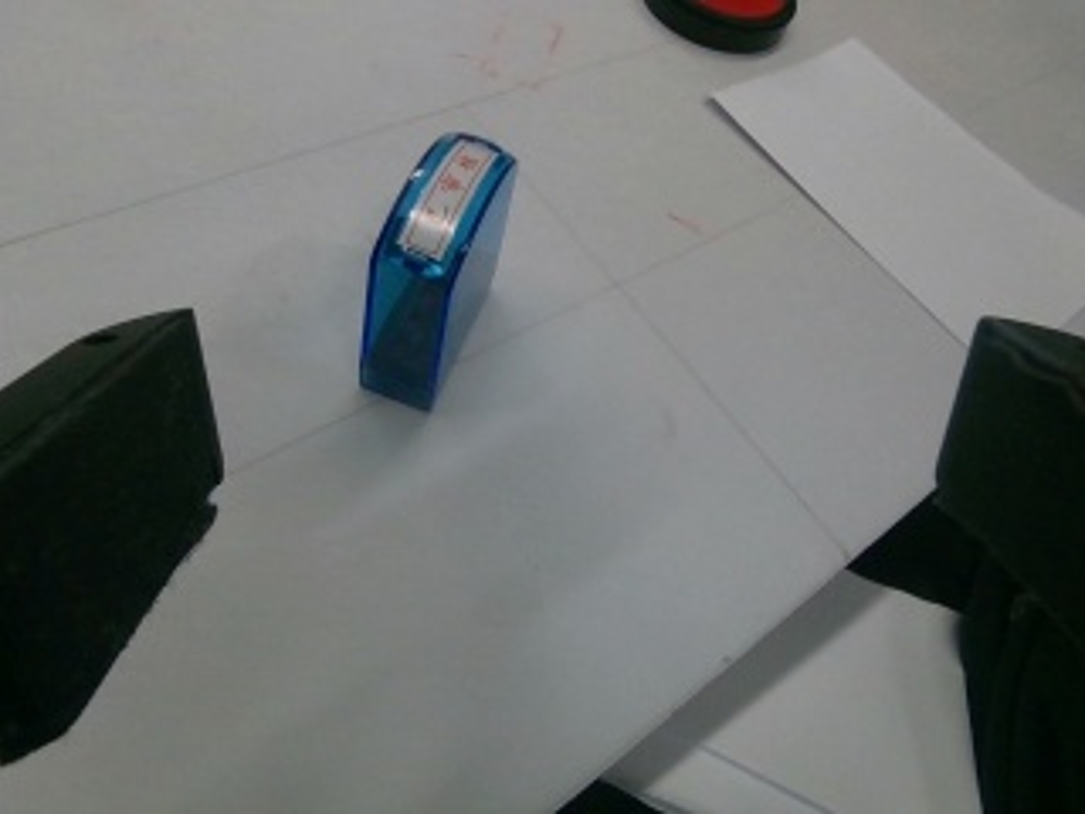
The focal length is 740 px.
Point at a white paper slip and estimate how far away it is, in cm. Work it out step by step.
Location: (984, 245)
Endpoints: (759, 79), (1073, 310)
Size in pixels = √((1073 − 759)² + (310 − 79)²) = 390 px
Real size ≈ 15.2 cm
Depth = focal length × real size / size in pixels = 740 × 15.2 / 390 = 28.8 cm
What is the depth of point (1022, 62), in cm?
36.1
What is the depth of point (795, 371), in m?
0.23
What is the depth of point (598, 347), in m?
0.22
